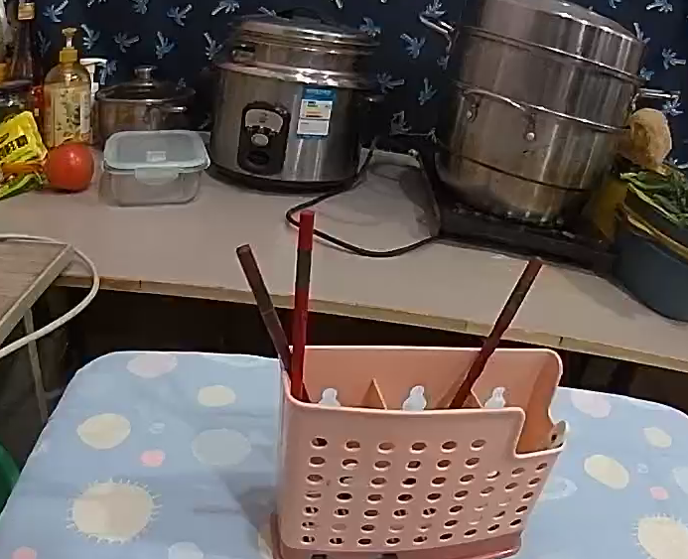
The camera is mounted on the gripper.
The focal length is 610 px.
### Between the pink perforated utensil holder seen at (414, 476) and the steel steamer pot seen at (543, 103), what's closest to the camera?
pink perforated utensil holder

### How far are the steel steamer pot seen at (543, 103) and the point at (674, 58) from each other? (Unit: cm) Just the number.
50.7

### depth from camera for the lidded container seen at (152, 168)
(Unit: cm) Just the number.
79.5

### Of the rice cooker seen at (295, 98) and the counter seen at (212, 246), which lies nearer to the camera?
counter

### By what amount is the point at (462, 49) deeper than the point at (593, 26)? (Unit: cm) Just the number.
11.3

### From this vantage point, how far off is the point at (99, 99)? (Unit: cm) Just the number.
100.9

